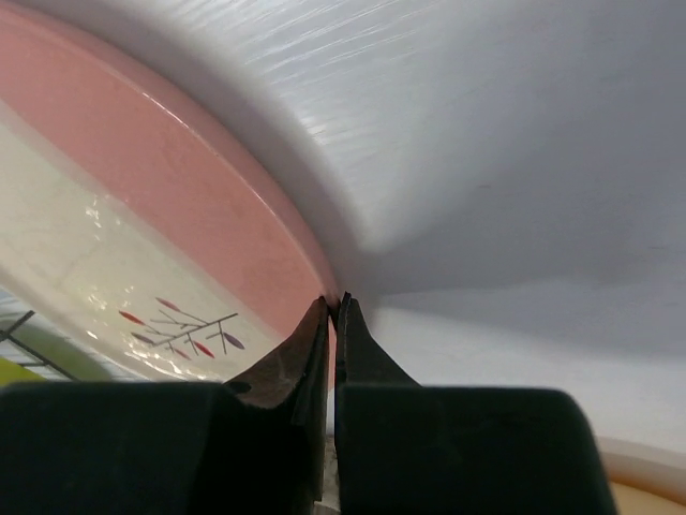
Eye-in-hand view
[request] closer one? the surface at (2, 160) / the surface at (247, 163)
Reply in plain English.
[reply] Going with the surface at (247, 163).
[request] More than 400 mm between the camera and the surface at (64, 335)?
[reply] No
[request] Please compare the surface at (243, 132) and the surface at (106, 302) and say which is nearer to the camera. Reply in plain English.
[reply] Looks like the surface at (243, 132).
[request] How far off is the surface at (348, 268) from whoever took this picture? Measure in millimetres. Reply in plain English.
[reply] Around 145 mm.
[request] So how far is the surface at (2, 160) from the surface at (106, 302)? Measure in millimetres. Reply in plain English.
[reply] Approximately 84 mm.
